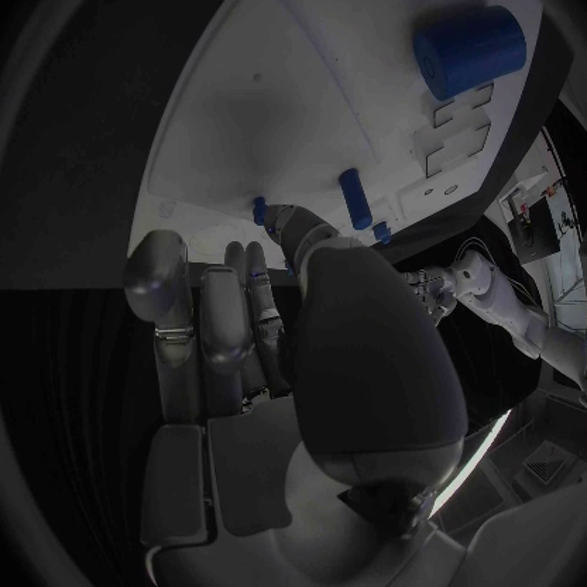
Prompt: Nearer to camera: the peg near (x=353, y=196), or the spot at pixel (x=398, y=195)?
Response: It looks like the peg near (x=353, y=196) is nearer.

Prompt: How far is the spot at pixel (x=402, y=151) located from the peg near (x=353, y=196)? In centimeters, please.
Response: Approximately 7.2 cm.

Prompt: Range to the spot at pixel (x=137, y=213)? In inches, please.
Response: The camera is 4.5 in from the spot at pixel (x=137, y=213).

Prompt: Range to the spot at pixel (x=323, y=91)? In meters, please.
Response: Roughly 0.070 m from the viewpoint.

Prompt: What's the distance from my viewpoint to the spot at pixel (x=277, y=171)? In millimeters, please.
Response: Approximately 114 mm.

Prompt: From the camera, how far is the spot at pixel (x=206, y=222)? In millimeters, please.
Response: I'd say 159 mm.

